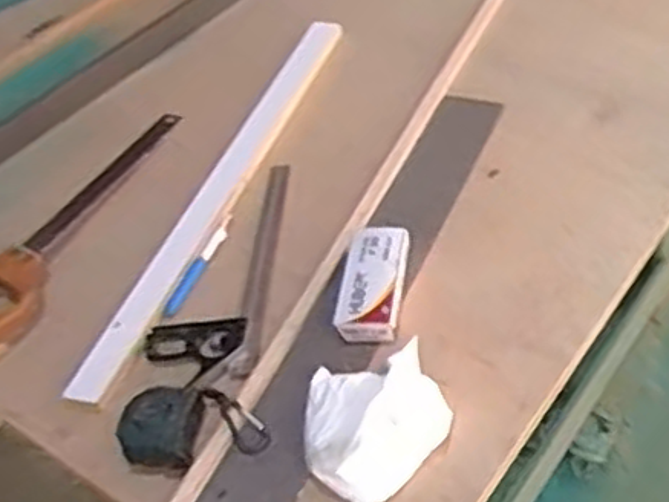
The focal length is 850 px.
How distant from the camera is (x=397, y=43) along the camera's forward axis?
1189 mm

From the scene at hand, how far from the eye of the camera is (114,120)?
3.962 ft

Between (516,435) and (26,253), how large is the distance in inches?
22.84

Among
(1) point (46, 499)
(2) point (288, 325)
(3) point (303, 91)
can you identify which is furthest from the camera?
(1) point (46, 499)

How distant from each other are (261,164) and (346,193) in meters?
0.122

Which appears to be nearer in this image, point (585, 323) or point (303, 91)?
point (585, 323)

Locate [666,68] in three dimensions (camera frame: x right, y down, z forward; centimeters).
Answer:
(43.4, -24.3, 105.4)

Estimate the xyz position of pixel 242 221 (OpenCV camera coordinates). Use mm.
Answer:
(-95, -36, 1040)

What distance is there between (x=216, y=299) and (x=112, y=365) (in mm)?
116

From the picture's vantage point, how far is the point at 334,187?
1.050 m

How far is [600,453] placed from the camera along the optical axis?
5.112 feet

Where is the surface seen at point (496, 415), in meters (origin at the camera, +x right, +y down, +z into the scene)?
(0.153, 0.155, 0.800)

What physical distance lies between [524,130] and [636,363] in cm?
78.5

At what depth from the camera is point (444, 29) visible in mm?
1190

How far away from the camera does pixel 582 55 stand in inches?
43.62

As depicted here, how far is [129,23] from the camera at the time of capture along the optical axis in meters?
1.279

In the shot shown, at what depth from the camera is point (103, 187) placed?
1.122 m

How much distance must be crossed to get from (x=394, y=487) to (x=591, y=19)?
2.401 feet

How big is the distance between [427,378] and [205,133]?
1.616 feet

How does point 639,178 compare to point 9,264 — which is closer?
point 639,178

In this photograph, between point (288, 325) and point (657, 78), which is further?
point (657, 78)

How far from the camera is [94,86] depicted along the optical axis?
1.266 meters

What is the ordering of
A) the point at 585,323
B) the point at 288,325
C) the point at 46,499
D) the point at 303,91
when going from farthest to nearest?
the point at 46,499, the point at 303,91, the point at 288,325, the point at 585,323
